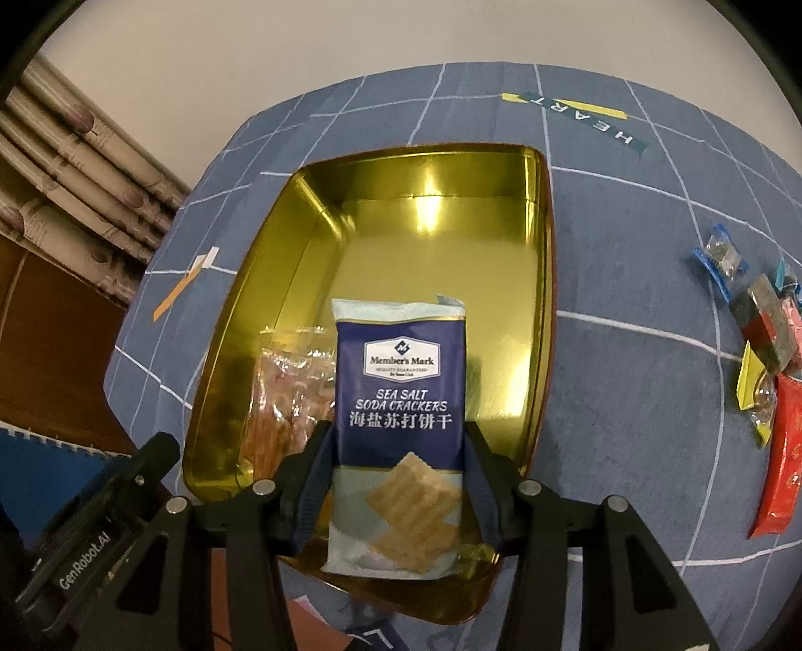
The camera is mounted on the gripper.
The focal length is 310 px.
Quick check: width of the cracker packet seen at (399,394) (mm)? 46 mm.
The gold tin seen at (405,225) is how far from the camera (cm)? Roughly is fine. 21 cm.
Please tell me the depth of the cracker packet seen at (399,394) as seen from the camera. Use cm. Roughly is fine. 11 cm.
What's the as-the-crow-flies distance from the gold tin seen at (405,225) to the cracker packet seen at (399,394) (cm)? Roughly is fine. 14 cm.
